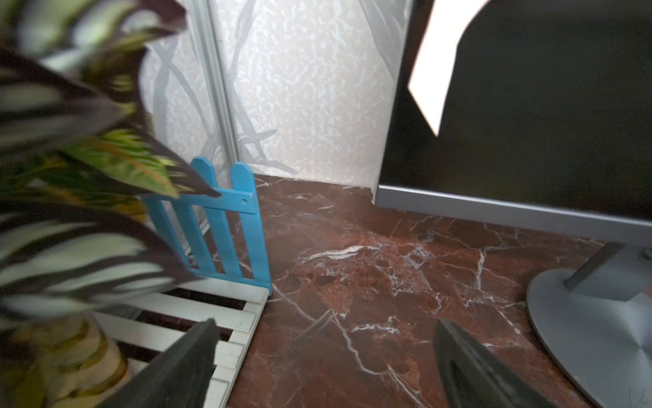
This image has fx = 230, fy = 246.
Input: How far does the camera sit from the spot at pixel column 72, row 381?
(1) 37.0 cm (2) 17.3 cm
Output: 2
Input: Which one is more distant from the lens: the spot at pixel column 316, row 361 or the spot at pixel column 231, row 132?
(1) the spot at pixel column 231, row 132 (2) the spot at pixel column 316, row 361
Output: 1
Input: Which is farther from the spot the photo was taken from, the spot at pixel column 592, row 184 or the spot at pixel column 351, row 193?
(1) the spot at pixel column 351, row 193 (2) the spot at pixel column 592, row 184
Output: 1
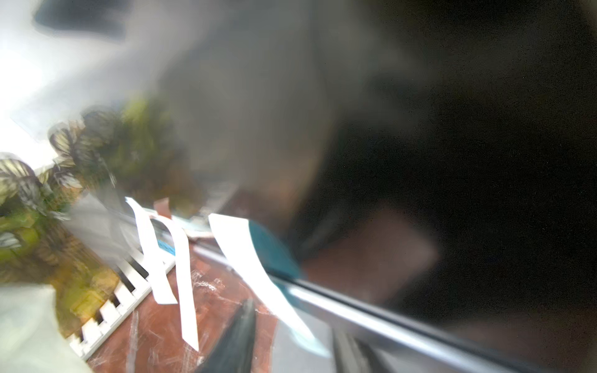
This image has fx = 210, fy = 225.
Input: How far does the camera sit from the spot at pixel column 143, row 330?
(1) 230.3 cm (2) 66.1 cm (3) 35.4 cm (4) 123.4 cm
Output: 3
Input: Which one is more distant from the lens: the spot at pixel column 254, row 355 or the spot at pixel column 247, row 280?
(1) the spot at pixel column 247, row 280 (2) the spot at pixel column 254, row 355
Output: 2
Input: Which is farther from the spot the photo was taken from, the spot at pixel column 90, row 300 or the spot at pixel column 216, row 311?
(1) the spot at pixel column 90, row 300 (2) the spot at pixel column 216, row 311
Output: 1
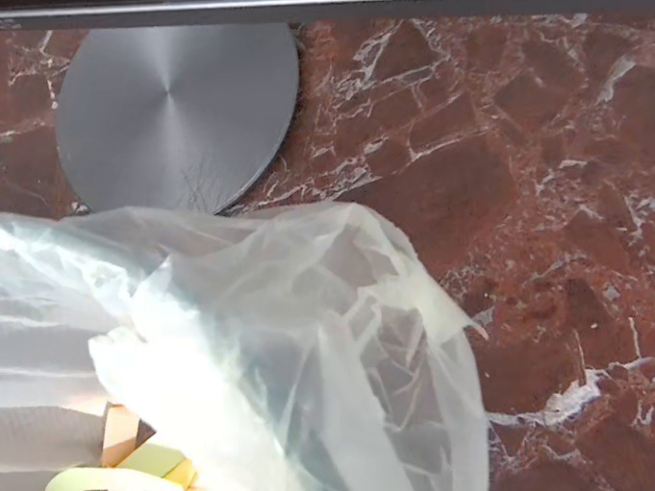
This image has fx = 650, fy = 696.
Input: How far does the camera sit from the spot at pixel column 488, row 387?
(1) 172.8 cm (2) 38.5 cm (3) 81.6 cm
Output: 2
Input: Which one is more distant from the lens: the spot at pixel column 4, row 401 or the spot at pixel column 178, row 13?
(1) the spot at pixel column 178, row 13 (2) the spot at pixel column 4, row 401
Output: 1
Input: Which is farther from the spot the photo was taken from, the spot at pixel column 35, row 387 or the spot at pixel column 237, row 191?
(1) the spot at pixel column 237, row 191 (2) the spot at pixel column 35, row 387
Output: 1
